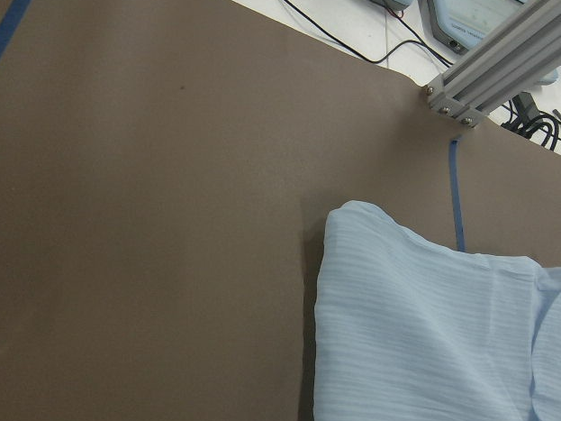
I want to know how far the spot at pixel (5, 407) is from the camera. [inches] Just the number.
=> 8.1
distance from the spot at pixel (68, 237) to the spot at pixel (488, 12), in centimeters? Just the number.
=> 83.1
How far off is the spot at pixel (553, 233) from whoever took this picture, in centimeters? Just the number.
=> 46.2
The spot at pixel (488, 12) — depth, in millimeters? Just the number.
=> 778
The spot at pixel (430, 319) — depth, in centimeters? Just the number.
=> 32.2
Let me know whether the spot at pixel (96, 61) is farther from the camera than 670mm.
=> no
